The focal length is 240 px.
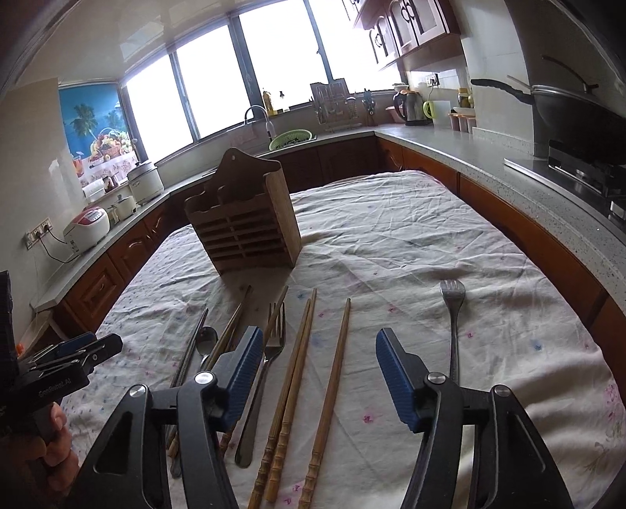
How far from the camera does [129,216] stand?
4.081ft

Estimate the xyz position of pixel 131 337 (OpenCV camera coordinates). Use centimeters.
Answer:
(-31.0, 11.4, 29.9)

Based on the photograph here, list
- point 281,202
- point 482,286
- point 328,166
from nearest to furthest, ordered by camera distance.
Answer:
point 482,286, point 281,202, point 328,166

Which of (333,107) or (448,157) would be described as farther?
(333,107)

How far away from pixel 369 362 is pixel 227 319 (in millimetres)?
187

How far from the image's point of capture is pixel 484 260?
0.256 metres

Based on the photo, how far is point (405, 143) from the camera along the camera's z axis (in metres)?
0.781

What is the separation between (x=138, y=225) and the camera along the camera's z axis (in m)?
1.111

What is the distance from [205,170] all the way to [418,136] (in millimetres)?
1739

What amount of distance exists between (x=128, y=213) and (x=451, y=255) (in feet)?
5.752

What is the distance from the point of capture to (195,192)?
1.424 meters

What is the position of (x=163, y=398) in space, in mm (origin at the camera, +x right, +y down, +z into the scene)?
(-53, 45, 61)

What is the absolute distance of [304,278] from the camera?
32.3 cm

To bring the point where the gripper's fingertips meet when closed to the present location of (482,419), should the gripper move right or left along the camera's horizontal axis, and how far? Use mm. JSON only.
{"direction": "right", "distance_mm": 55}

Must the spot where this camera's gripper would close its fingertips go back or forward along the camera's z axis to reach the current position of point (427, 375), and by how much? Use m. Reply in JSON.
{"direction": "back", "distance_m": 0.056}

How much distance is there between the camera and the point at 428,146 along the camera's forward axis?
620 mm

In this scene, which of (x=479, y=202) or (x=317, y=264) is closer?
(x=317, y=264)

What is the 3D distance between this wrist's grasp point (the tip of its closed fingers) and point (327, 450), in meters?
0.100

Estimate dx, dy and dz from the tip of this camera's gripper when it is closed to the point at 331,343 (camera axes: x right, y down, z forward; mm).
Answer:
(12, 36, 98)

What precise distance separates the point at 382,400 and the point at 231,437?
13.5cm

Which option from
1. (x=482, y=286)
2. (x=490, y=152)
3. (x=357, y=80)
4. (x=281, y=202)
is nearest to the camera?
(x=482, y=286)

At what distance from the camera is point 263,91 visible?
1519 mm

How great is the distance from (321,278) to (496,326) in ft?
0.717

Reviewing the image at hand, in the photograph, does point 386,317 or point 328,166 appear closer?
point 386,317

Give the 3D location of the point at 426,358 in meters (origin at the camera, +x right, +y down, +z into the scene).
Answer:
(0.095, 0.079, 0.186)

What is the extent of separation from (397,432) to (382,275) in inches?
7.33

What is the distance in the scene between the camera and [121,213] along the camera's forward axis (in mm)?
1177
